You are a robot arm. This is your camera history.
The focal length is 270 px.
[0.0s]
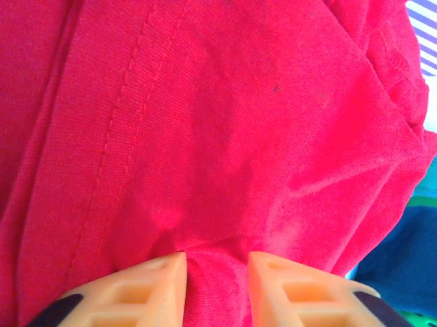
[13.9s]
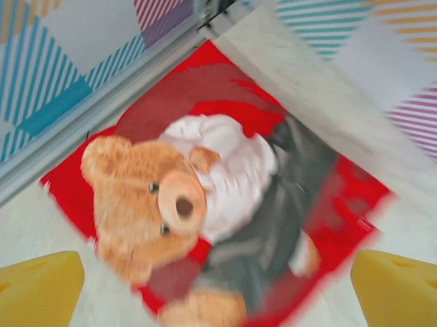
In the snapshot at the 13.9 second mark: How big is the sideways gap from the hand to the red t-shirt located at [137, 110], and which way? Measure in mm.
left by 72 millimeters

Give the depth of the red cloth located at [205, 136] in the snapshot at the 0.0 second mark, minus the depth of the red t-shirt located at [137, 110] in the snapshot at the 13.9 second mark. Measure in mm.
-164 millimeters

